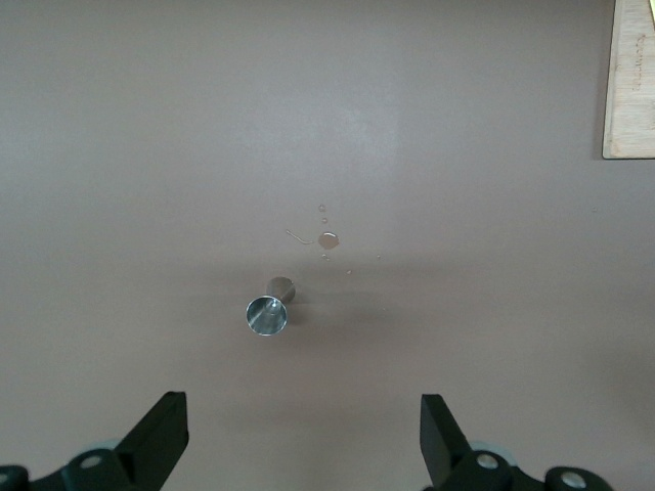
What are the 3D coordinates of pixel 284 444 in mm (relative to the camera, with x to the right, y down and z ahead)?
(-73, 301, 609)

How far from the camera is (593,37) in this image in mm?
510

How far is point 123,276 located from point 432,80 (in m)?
0.507

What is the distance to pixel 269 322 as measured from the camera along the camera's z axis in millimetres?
470

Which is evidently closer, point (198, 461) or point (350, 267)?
point (350, 267)

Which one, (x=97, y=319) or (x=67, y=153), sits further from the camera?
(x=97, y=319)

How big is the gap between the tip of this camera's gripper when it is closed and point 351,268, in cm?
40.2

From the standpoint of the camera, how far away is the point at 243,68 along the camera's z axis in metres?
0.519

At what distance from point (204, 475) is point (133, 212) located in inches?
16.53

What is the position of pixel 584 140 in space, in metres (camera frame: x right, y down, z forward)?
(0.343, -0.148, 0.532)

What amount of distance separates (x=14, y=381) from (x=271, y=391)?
1.272ft

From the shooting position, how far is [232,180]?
54.3 cm

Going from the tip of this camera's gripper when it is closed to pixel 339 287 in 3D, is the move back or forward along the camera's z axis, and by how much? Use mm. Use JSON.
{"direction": "forward", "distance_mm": 404}

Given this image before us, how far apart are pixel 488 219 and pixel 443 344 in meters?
0.191

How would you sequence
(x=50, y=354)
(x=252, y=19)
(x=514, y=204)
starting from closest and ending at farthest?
(x=252, y=19) < (x=514, y=204) < (x=50, y=354)

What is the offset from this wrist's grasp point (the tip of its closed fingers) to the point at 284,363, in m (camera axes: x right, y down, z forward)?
(-0.060, 0.107, 0.423)

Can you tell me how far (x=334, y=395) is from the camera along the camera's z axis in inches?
23.43

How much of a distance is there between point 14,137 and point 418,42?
21.88 inches

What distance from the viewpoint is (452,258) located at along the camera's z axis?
56.0cm

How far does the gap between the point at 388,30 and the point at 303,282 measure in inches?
13.98

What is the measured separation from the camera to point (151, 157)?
53.8 centimetres

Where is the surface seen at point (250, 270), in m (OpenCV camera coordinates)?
(-0.115, 0.030, 0.564)

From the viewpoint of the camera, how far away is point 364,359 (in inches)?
23.06

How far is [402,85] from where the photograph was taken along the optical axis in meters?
0.522

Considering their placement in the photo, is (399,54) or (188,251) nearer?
(399,54)

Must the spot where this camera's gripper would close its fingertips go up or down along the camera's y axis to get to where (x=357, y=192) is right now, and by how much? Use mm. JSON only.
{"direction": "up", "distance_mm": 140}

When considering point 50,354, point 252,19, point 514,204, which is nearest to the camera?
point 252,19
